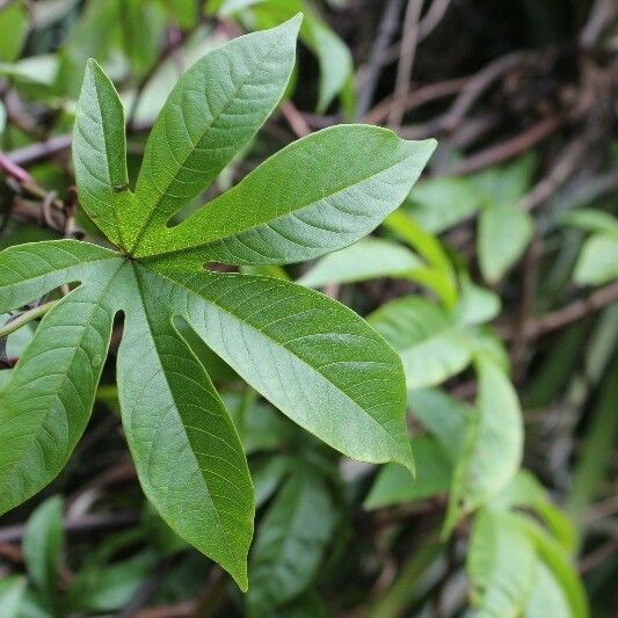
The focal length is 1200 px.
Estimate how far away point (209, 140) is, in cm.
34.6
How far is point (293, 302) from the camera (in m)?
0.345
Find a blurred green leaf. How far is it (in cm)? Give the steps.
Location: (487, 444)
Edges: (449, 531), (503, 373)
Span in pixels = √((503 − 449)² + (531 − 373)²) = 167 px
Real span ≈ 6.7 cm
Distance from the camera = focal length × real span ÷ span in pixels = 1200 × 6.7 ÷ 167 = 48.1 cm
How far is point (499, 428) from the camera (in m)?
0.484
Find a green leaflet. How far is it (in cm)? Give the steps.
Location: (183, 436)
Edges: (132, 274), (241, 587)
Span in pixels = √((241 − 132)² + (587 − 274)²) = 331 px
Real span ≈ 9.4 cm
Distance from the camera = focal length × real span ÷ span in pixels = 1200 × 9.4 ÷ 331 = 34.1 cm
